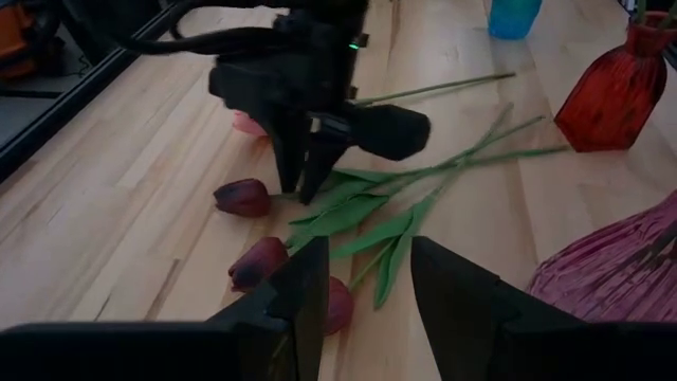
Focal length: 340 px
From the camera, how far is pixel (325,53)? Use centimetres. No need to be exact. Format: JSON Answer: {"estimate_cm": 23}
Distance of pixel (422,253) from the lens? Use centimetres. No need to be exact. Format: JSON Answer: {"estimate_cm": 9}
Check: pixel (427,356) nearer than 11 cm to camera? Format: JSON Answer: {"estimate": false}
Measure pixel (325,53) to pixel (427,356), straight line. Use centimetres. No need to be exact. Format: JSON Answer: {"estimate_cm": 21}
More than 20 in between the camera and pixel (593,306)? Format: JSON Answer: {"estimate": false}
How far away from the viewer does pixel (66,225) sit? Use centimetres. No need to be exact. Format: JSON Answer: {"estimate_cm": 32}
